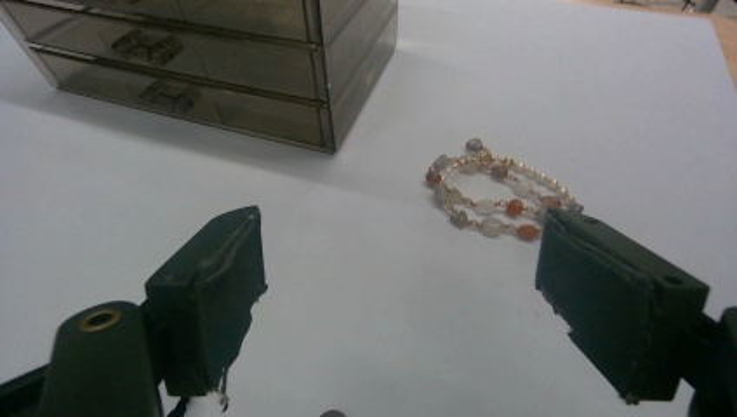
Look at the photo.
Please report the distance between the lens and the spot at [520, 277]. Use centimeters. No need to be exact.
It's about 18 cm away.
What's the distance to the spot at [301, 277] from the camera position? Use centimeters. No need to be exact.
The depth is 19 cm.
How far does the camera sit from the spot at [18, 19]? Use centimeters. No need to be exact.
Close to 24 cm.
For this image, is the camera closer to the spot at [42, 101] or not, when compared with the spot at [221, 87]? Return a boolean.
false
Give me the depth of the spot at [365, 296]. Use centimeters. No need to be exact.
18 cm.
Range to the spot at [574, 386]? Use centimeters. No need to be exact.
Roughly 15 cm.
Report the point-to-point distance between the spot at [520, 277] and the spot at [42, 101]. Use centimeters. No need to be exact.
roughly 35 cm
Q: distance between the spot at [221, 87] and the spot at [574, 386]? Use centimeters. No need to be exact.
They're about 24 cm apart.
